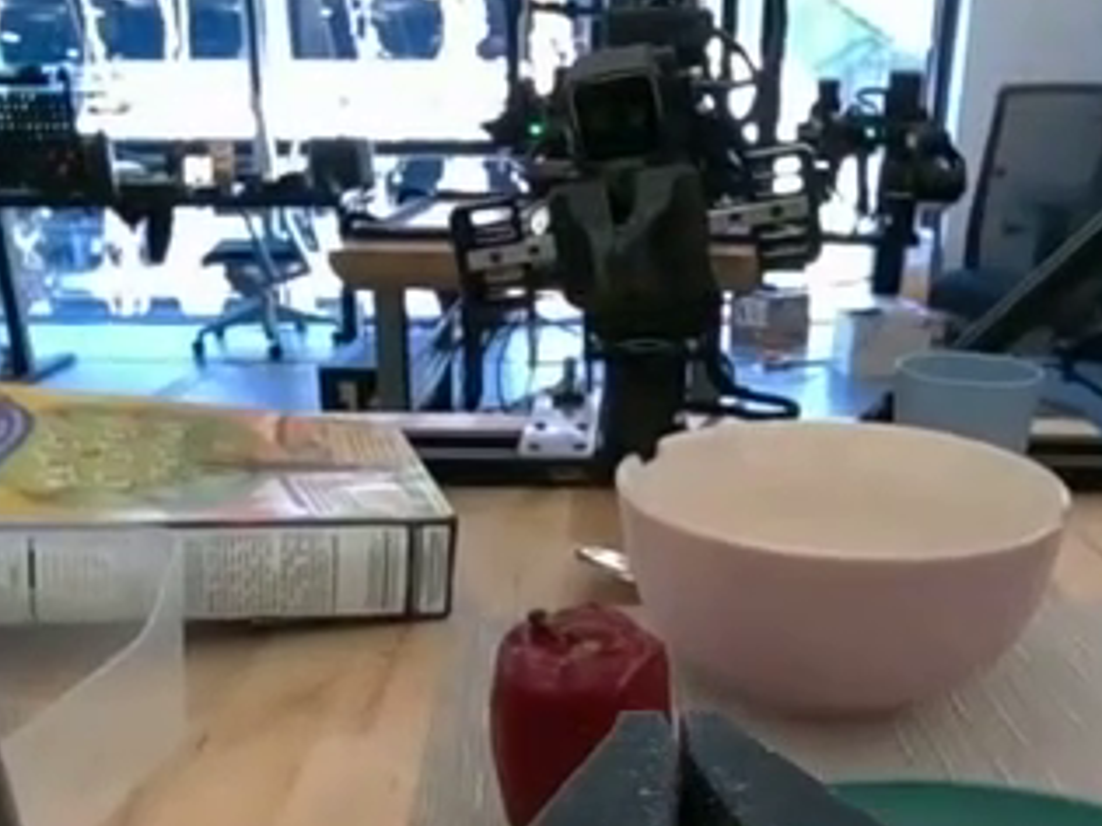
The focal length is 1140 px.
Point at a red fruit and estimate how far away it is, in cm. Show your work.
Pixel: (578, 673)
Endpoints: (493, 749), (641, 627)
Span in pixels = √((641 - 493)² + (749 - 627)²) = 192 px
True span ≈ 6.2 cm
Depth = focal length · true span / span in pixels = 1140 · 6.2 / 192 = 36.8 cm
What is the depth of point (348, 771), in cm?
43.1
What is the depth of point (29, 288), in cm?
446.1
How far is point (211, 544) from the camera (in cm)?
50.9
